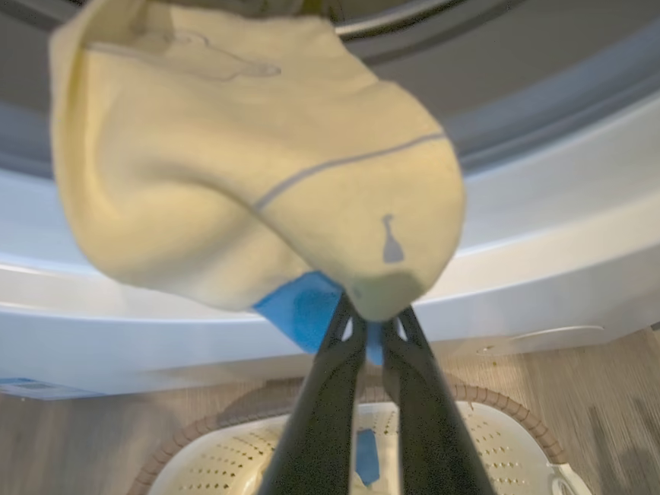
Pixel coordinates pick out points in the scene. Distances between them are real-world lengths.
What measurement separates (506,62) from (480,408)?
23.7 centimetres

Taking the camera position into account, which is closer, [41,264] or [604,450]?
[41,264]

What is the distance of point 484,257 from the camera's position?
17.9 cm

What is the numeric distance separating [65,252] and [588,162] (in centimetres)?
21.6

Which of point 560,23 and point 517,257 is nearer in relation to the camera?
point 560,23

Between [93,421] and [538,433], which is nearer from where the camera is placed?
[538,433]

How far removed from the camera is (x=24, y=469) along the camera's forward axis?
0.397 m

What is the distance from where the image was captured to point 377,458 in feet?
1.160

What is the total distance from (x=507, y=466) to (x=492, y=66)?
0.986ft

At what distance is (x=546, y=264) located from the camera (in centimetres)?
16.9

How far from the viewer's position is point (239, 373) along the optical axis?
0.327 metres

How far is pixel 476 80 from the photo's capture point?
10.8 cm

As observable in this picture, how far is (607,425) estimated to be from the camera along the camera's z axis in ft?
1.185

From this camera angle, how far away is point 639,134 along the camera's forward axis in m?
0.114

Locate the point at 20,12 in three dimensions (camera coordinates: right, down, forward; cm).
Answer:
(-10.3, -7.8, 12.7)

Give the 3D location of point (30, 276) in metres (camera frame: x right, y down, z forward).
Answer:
(-0.130, 0.013, 0.173)

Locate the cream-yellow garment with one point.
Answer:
[234, 166]

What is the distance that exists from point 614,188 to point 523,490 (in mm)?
246
